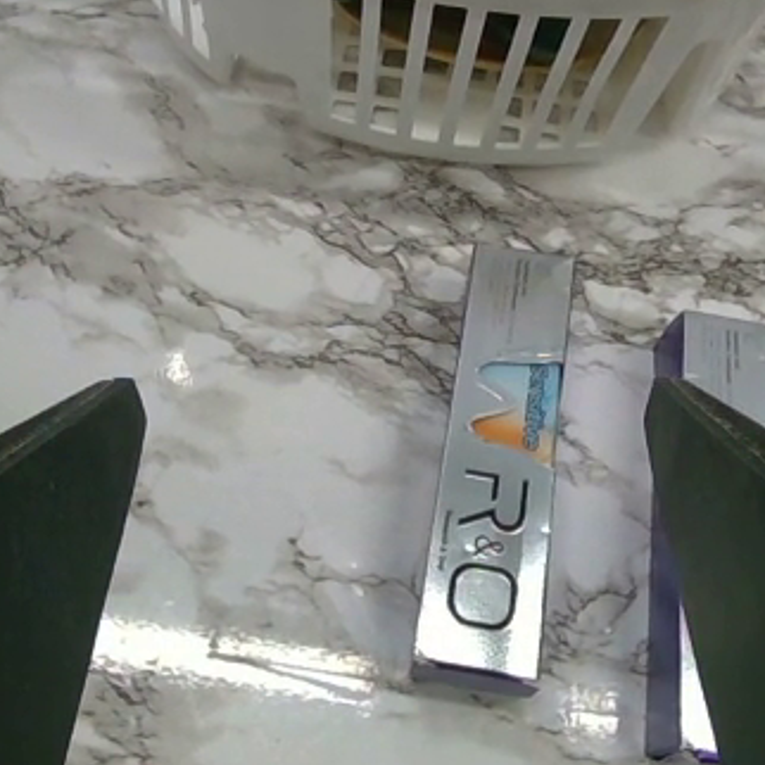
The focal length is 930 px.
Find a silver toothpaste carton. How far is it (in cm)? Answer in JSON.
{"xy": [478, 640], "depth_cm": 34.0}
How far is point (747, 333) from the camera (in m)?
0.42
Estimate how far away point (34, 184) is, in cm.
46.7
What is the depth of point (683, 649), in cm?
35.3
